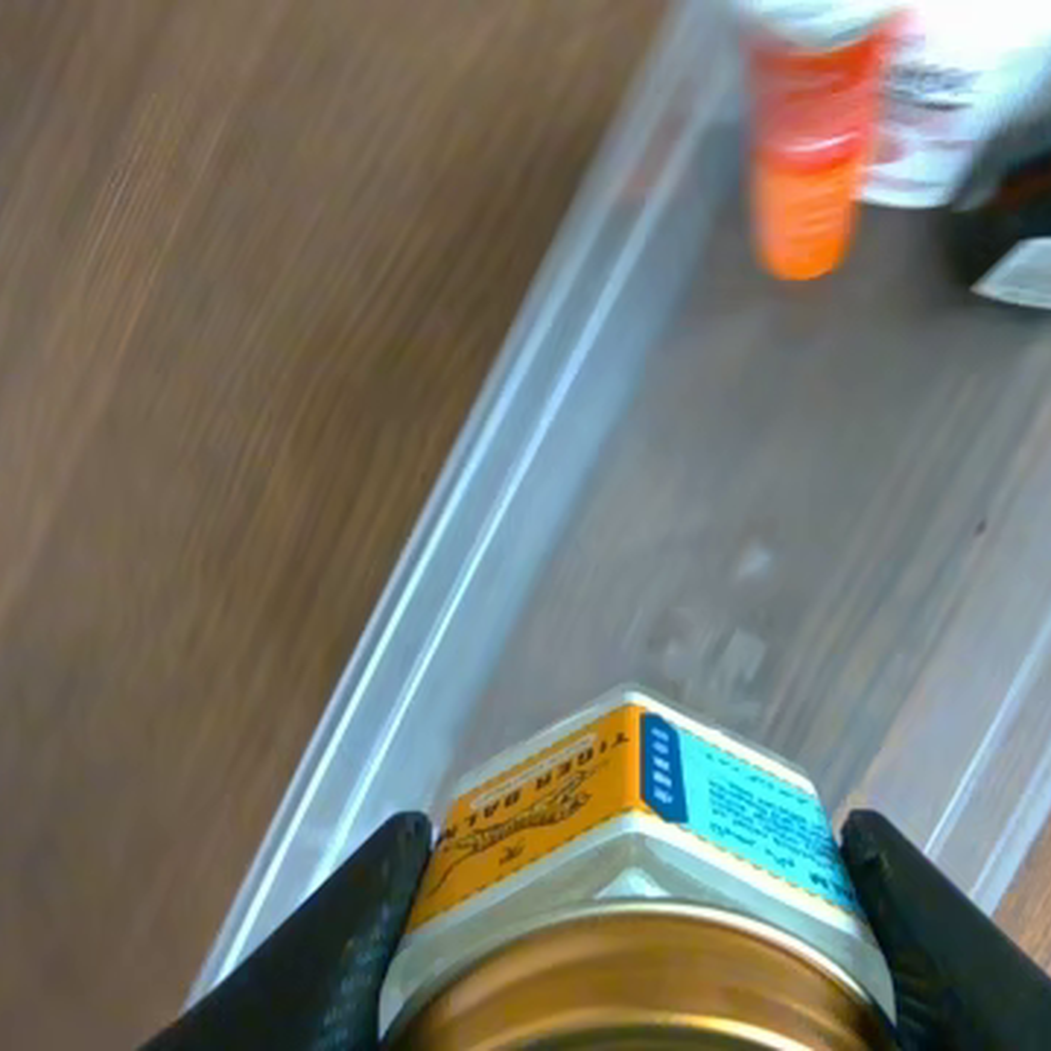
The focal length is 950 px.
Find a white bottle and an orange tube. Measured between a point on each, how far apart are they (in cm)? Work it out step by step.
White bottle: at (979, 48), depth ~ 19.5 cm
Orange tube: at (810, 83), depth ~ 16.7 cm
Gap across the image ~ 4.5 cm
Depth gap = 19.5 - 16.7 = 2.8 cm
Straight-line distance = sqrt(gap across the image**2 + depth gap**2) = sqrt(4.5**2 + 2.8**2) = 5.3 cm
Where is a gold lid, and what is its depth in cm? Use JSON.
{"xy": [640, 976], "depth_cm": 6.5}
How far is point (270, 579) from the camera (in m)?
0.30
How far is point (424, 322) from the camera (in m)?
0.30
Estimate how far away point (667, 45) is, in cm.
28.9
